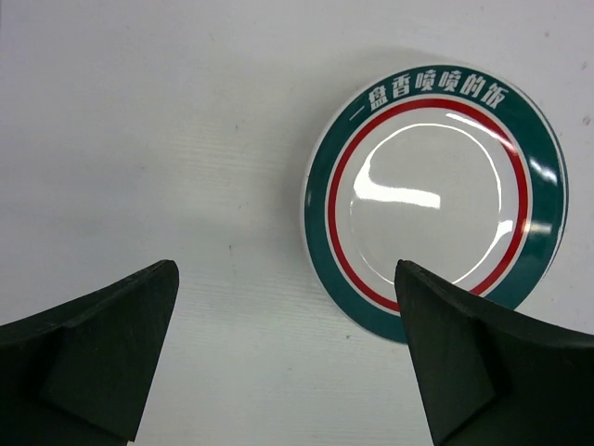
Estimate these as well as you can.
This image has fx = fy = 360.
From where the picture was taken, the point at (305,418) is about 31.1 cm away.
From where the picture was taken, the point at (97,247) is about 27.6 cm away.
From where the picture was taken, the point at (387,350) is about 31.3 cm away.
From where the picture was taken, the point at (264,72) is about 27.6 cm away.
